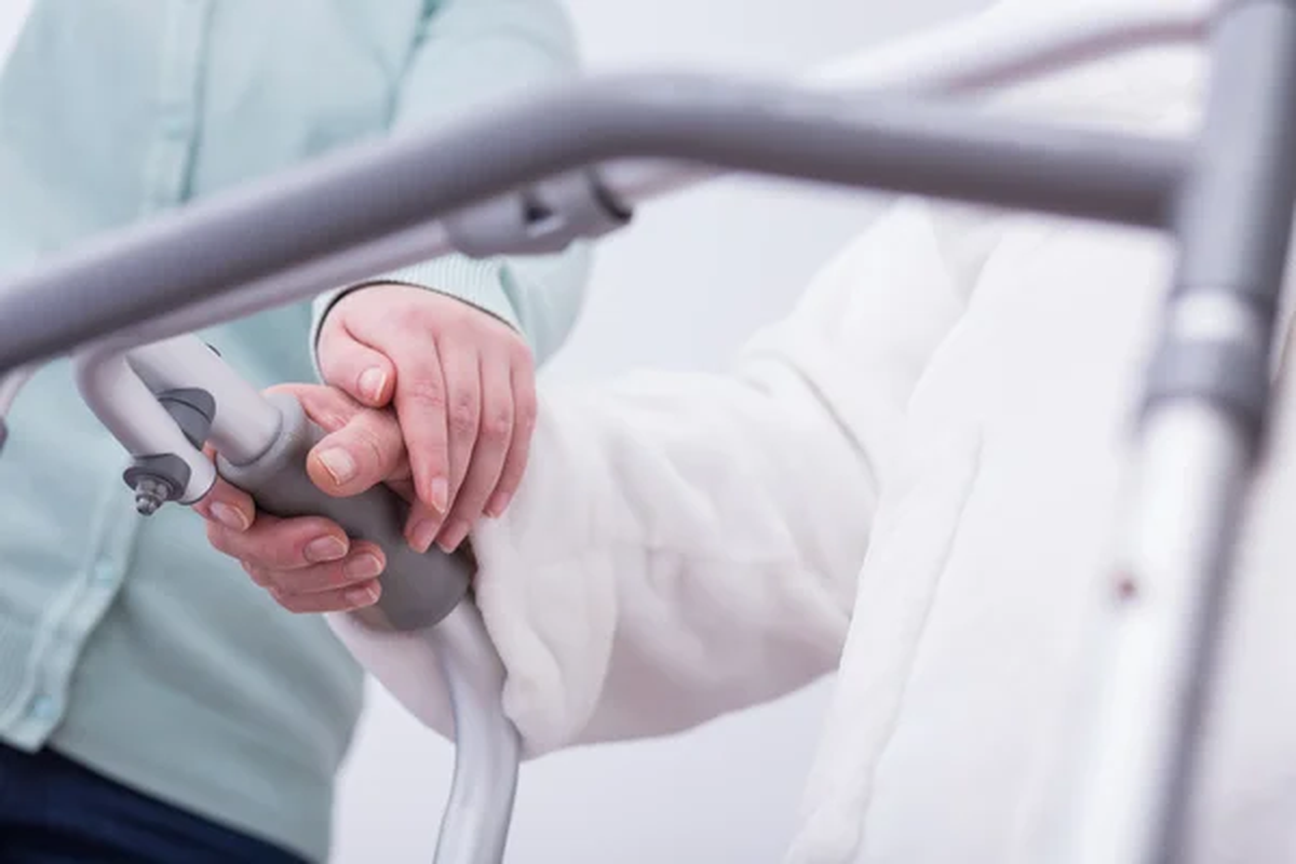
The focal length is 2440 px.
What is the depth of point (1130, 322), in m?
1.010
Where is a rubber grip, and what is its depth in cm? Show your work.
Location: (357, 519)
Edges: (266, 450), (450, 612)
Apparent size = √((450 - 266)² + (612 - 450)²) = 245 px
Physical size ≈ 10.5 cm
Depth = focal length × physical size / apparent size = 2440 × 10.5 / 245 = 104.6 cm
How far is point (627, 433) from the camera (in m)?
1.192
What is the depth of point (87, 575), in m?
1.378
